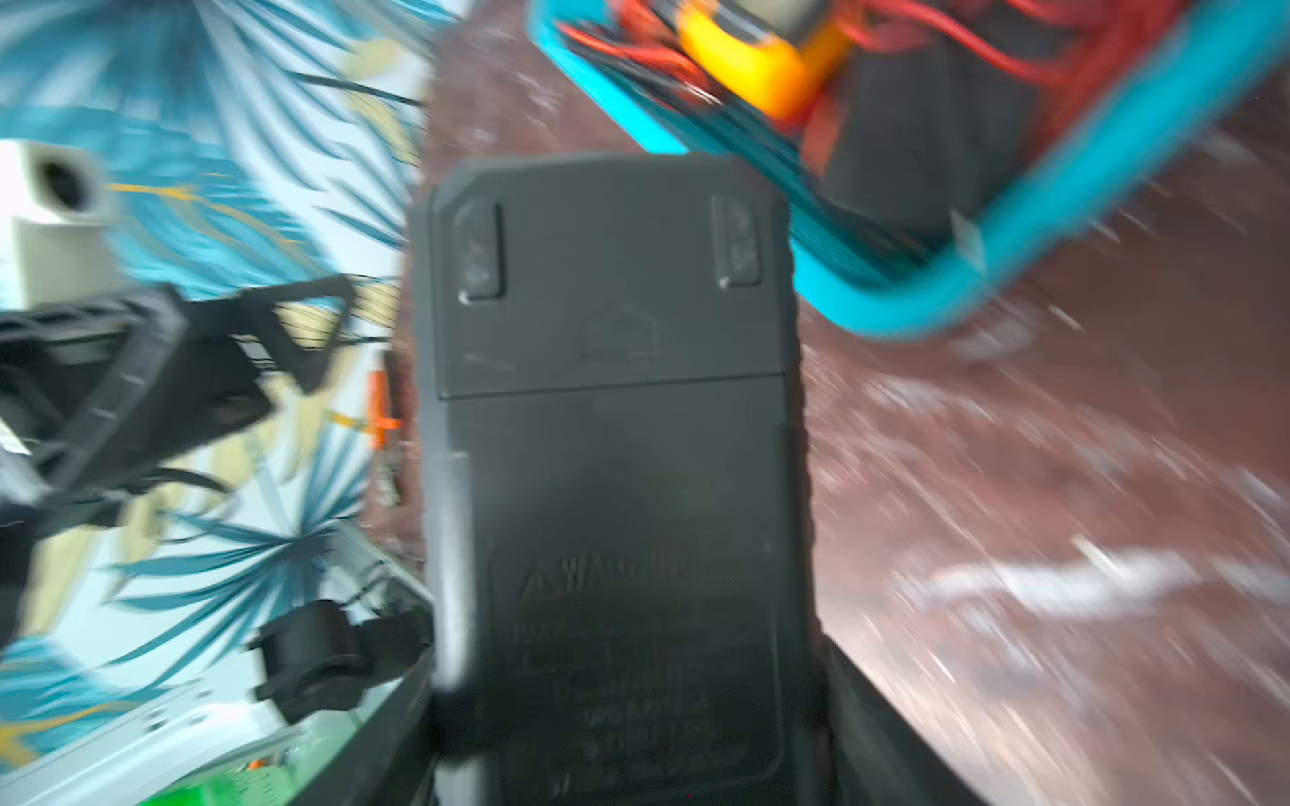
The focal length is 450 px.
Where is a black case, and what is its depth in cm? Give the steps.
Position in the image: (611, 393)
Opposite edges: (424, 495), (806, 475)
Size in pixels = sqrt((806 - 424)^2 + (495 - 475)^2) = 383 px
Real size ≈ 6.1 cm
Distance = focal length * real size / size in pixels = 450 * 6.1 / 383 = 7.2 cm
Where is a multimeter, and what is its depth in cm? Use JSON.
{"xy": [772, 48], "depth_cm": 20.2}
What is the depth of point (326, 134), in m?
0.660
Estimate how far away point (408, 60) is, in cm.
73.9
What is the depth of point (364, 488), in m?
0.692
